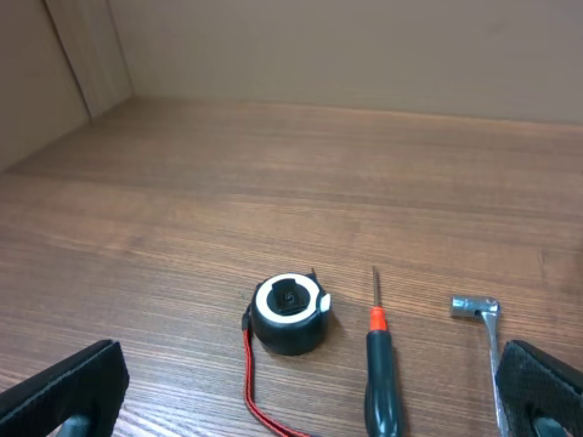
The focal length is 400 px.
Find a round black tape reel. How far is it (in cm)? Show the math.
Location: (292, 301)
Edges: (290, 273), (290, 355)
Size in the image = 355 - 273 = 82 px
True size: about 5.6 cm
Distance = focal length * true size / size in the image = 400 * 5.6 / 82 = 27.3 cm
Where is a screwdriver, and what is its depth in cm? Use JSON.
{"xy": [383, 410], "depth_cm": 22.0}
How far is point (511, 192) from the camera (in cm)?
42.0
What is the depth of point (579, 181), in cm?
43.1
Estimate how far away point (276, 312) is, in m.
0.26
